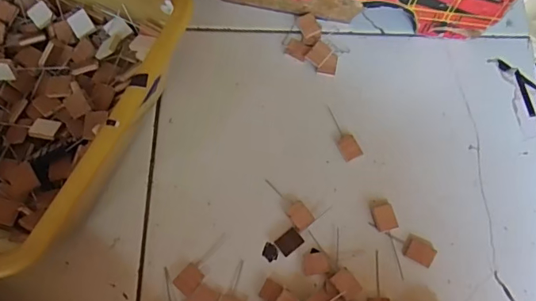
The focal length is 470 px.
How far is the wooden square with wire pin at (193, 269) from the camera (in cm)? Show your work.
Endpoints: (222, 234), (214, 300)
Actual size ≈ 6.2 cm
Size in the image = √((222 − 214)² + (300 − 234)²) = 66 px
Distance = focal length × actual size / size in the image = 470 × 6.2 / 66 = 44.2 cm
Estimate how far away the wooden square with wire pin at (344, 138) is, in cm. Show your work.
Endpoints: (327, 106), (356, 157)
Actual size ≈ 6.0 cm
Size in the image = √((356 − 327)² + (157 − 106)²) = 59 px
Distance = focal length × actual size / size in the image = 470 × 6.0 / 59 = 47.8 cm
